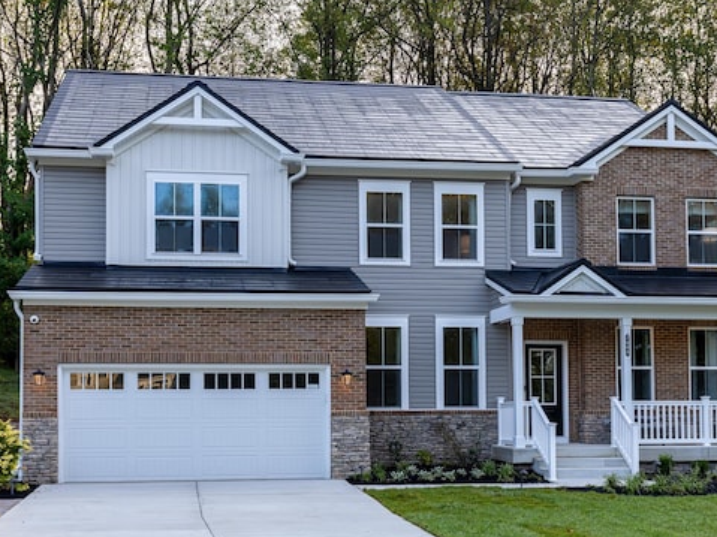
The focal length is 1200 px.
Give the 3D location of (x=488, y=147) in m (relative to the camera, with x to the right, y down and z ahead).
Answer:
(2.66, -2.48, 24.37)

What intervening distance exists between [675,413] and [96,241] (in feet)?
37.2

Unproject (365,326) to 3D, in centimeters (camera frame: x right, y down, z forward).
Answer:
(14, 112, 2298)

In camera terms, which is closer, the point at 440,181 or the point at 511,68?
the point at 440,181

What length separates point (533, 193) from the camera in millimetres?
24460

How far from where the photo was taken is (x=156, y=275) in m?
21.6

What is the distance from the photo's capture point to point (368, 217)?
23640mm

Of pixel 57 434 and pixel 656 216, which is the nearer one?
pixel 57 434

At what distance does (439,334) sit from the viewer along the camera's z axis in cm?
2356

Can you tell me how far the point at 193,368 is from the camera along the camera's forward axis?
21009 mm

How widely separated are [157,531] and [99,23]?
2631 centimetres

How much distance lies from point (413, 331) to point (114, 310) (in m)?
6.01

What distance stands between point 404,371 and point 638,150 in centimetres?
672

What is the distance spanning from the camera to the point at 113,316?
20653mm

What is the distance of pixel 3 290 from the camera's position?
3337 centimetres

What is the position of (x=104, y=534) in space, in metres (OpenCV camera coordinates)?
(-3.03, 3.17, 14.36)

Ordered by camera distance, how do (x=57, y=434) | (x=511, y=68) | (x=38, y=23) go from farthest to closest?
(x=511, y=68)
(x=38, y=23)
(x=57, y=434)

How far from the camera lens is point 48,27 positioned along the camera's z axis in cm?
3603

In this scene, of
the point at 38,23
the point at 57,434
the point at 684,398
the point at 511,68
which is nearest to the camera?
the point at 57,434

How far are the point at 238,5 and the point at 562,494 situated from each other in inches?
934

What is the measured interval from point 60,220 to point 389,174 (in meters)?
6.34

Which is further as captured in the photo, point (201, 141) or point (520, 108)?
point (520, 108)

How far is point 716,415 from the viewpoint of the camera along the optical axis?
74.0 feet
